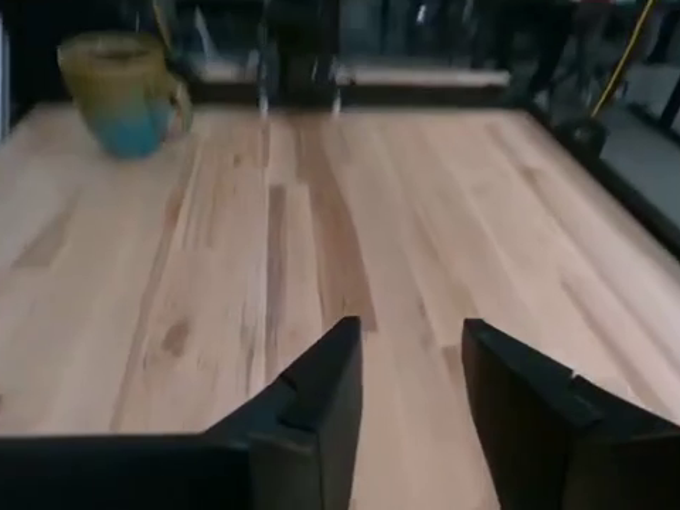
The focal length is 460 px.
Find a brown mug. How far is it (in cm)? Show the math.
Pixel: (128, 88)
Edges: (81, 113), (164, 63)
Size in the image = √((164 − 81)² + (113 − 63)²) = 97 px
True size ≈ 10.0 cm
Distance from the camera = focal length × true size / size in the image = 460 × 10.0 / 97 = 47.4 cm
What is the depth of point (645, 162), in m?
2.664
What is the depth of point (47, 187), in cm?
47.4
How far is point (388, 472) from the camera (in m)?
0.272
